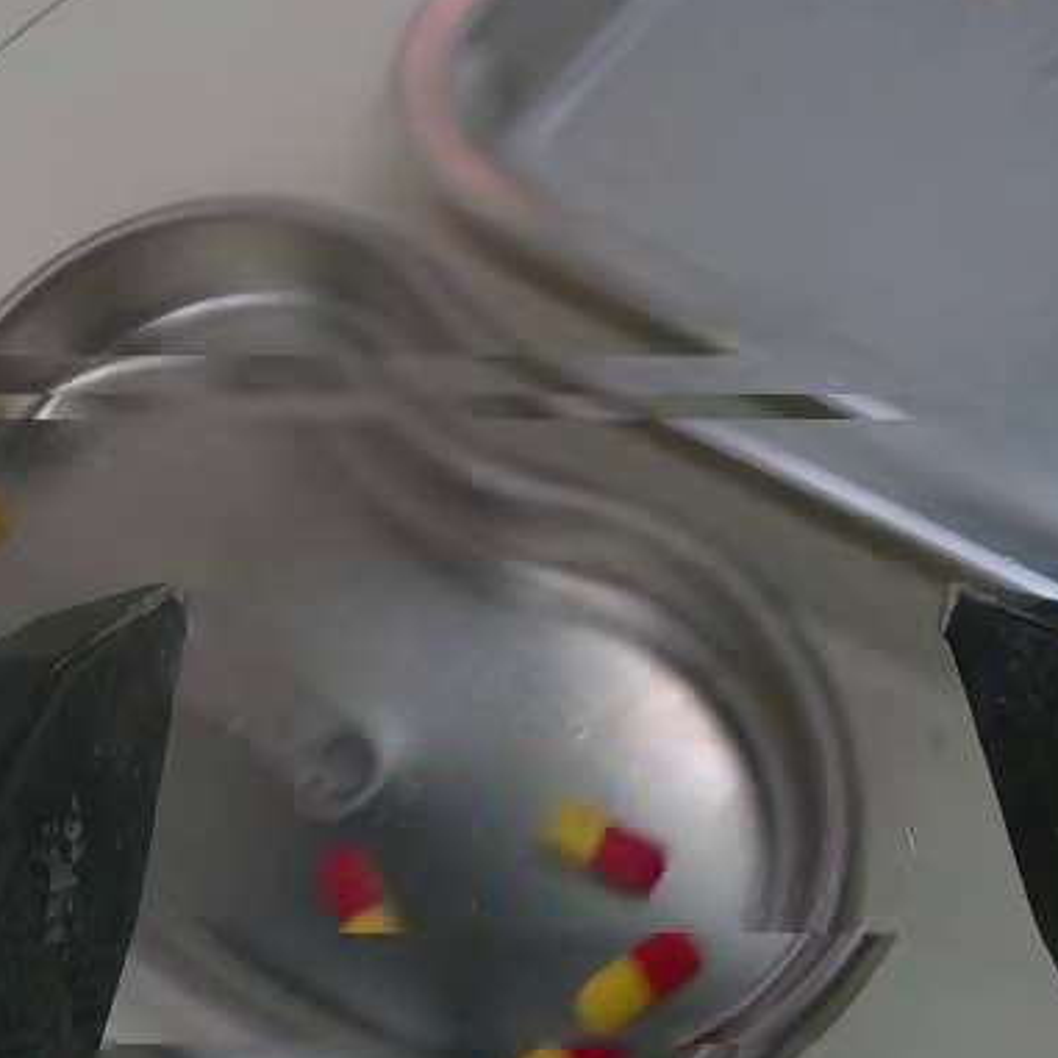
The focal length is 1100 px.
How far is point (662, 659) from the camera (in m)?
0.184
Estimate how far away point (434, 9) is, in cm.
23.2
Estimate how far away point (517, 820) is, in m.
0.177
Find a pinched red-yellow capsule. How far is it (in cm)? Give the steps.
Pixel: (623, 856)
Endpoints: (552, 822), (661, 877)
Span in pixels = sqrt((661 - 552)**2 + (877 - 822)**2) = 122 px
Real span ~ 1.9 cm
Distance = focal length * real span / span in pixels = 1100 * 1.9 / 122 = 17.1 cm
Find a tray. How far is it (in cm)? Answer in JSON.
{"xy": [967, 212], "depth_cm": 22.5}
